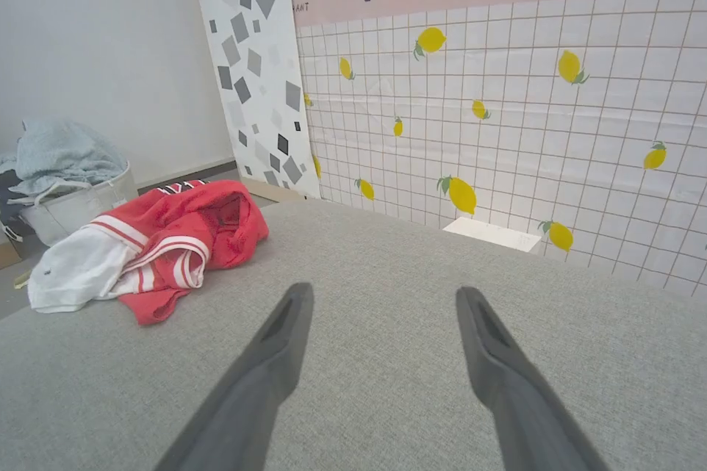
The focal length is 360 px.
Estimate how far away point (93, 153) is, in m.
1.128
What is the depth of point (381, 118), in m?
0.940
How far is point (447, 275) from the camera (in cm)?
31.5
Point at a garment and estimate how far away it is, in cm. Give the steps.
Position in the image: (189, 230)
Endpoints: (65, 311), (247, 191)
Apparent size = sqrt((247 - 65)^2 + (311 - 191)^2) = 218 px
Actual size: about 20.2 cm
Depth = focal length * actual size / apparent size = 360 * 20.2 / 218 = 33.4 cm
